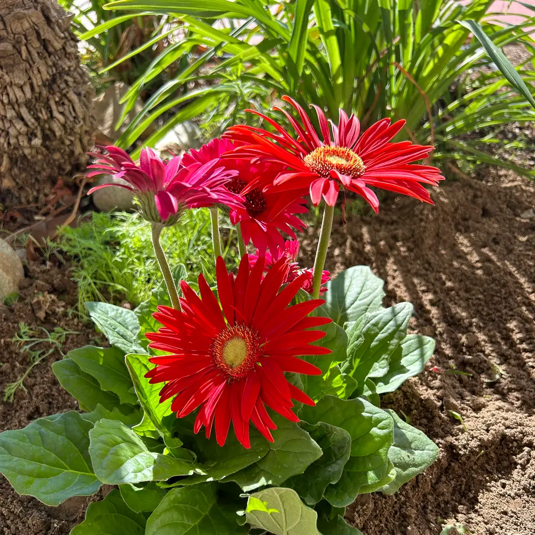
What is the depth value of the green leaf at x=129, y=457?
The camera is 0.411 m from the green leaf at x=129, y=457.
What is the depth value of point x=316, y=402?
The camera is 0.468 m from point x=316, y=402.
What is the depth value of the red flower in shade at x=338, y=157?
The camera is 0.406 m from the red flower in shade at x=338, y=157.
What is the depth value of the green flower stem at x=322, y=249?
The camera is 0.407 m from the green flower stem at x=322, y=249.
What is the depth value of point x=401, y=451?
The camera is 0.465 m from point x=401, y=451.
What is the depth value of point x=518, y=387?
The camera is 0.596 m from point x=518, y=387.
